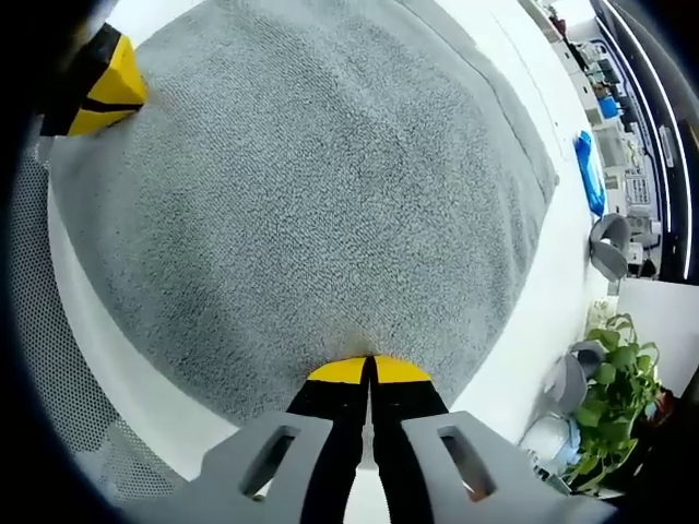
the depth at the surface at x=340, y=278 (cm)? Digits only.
10.8
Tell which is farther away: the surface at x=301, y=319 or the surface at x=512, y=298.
surface at x=512, y=298
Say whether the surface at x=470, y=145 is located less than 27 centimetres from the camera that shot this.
Yes.
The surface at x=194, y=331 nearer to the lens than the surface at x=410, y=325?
Yes.
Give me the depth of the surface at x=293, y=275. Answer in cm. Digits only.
9.9
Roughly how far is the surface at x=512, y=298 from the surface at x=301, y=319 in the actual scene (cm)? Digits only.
17.0
